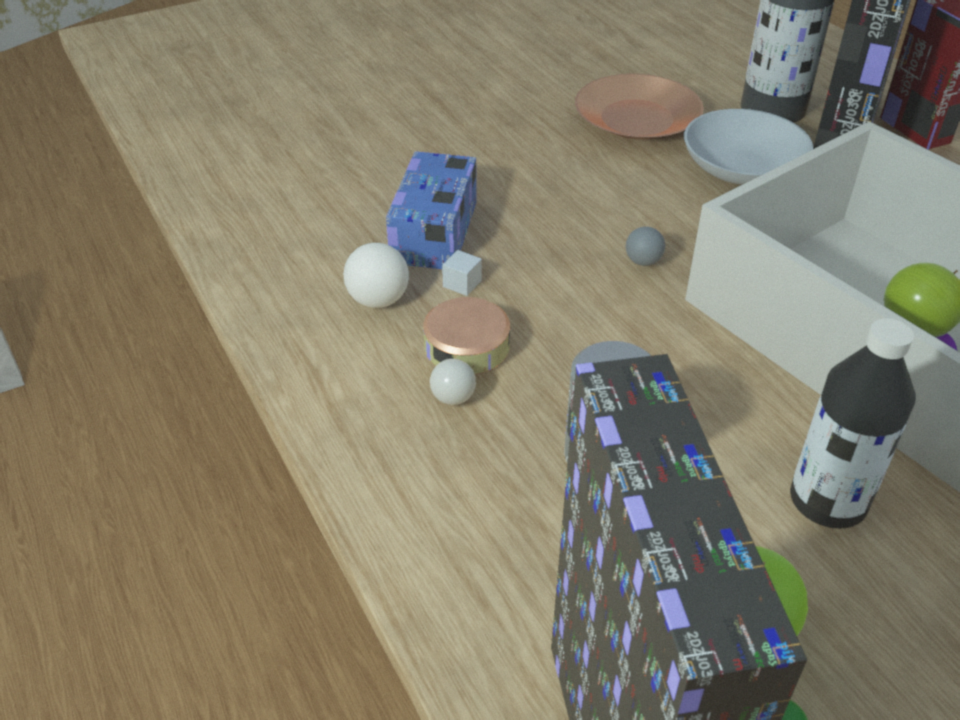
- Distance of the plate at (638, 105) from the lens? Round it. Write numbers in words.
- one hundred thirty-four centimetres
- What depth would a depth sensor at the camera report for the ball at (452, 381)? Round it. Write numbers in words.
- ninety-one centimetres
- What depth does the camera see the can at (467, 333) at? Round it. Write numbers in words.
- ninety-six centimetres
